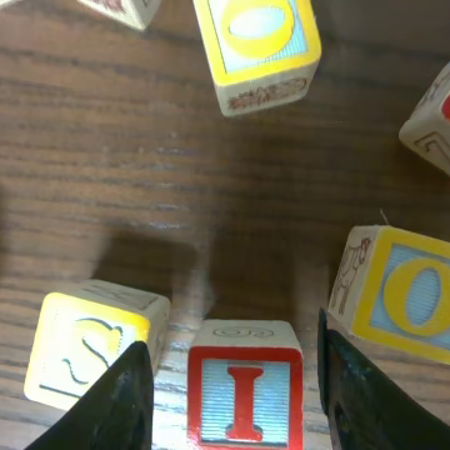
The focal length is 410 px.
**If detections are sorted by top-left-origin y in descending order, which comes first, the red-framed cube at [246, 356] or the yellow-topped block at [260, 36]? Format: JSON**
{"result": "the red-framed cube"}

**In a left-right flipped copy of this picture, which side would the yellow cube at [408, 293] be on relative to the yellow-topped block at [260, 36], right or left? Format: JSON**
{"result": "left"}

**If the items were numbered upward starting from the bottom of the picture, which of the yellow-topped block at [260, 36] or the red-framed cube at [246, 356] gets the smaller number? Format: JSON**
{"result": "the red-framed cube"}

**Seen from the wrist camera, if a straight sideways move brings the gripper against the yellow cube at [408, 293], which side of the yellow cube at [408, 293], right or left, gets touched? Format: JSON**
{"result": "left"}

